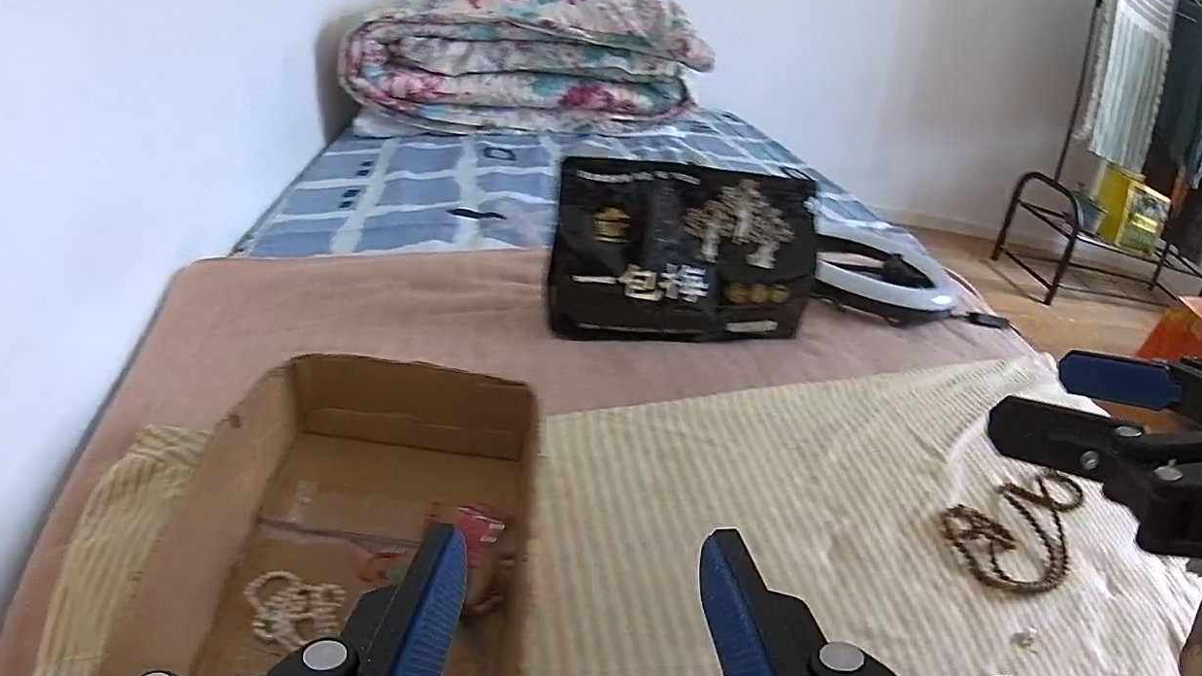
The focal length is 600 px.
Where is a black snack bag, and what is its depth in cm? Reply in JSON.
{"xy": [660, 248], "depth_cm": 48.4}
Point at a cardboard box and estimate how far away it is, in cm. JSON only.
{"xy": [325, 475], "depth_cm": 34.4}
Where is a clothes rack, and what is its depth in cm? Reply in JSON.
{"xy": [1064, 221], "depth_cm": 152.0}
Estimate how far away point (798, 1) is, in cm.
141.5
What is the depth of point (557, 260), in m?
0.471
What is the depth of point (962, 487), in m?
0.386
